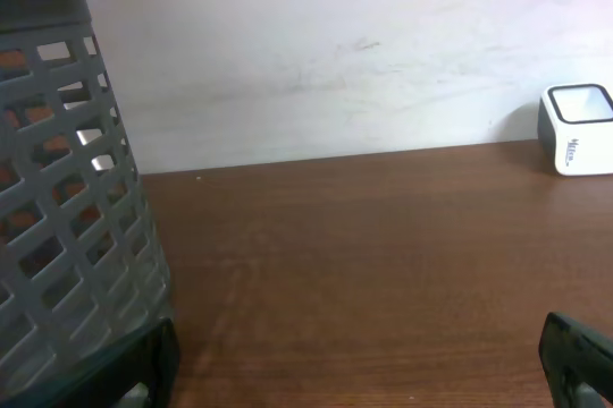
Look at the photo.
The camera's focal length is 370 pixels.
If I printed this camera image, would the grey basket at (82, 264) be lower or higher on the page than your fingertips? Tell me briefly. The grey basket at (82, 264) is higher in the camera image.
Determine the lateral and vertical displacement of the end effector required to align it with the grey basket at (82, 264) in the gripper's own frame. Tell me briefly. Move the gripper 17.2 centimetres left and 6.0 centimetres down.
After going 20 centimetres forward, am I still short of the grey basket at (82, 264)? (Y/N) N
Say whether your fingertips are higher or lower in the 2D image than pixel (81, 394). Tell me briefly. The fingertips are higher in the 2D image.
